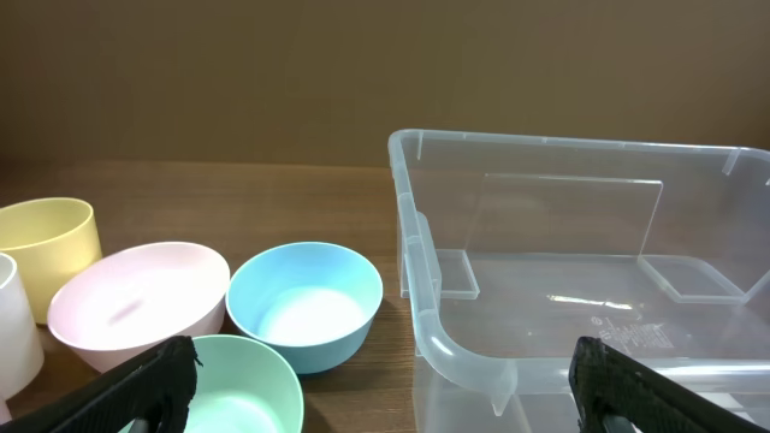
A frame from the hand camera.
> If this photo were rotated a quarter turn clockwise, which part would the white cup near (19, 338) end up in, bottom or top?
top
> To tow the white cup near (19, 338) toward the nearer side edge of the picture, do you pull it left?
yes
